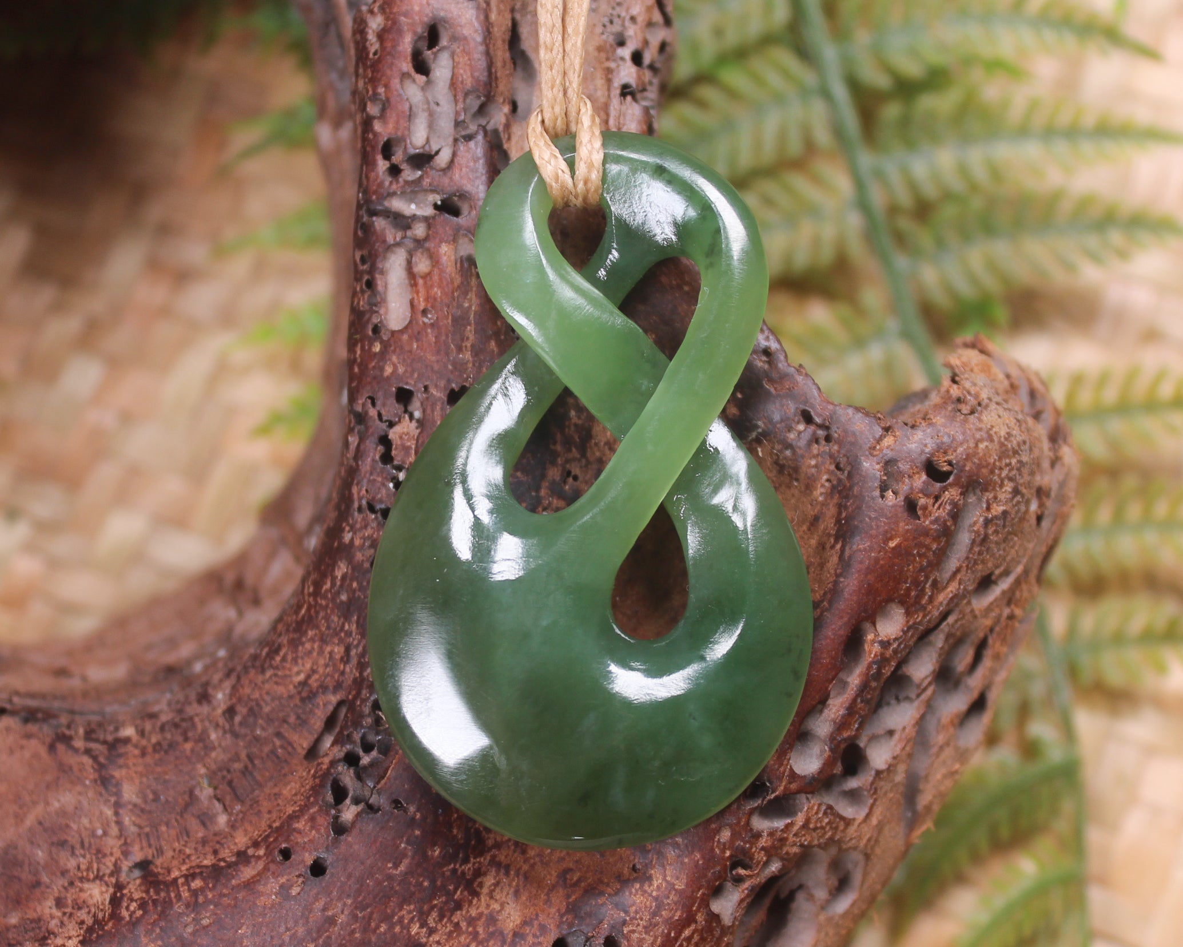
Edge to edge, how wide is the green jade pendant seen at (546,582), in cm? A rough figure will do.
3
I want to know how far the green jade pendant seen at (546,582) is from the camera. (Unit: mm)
110
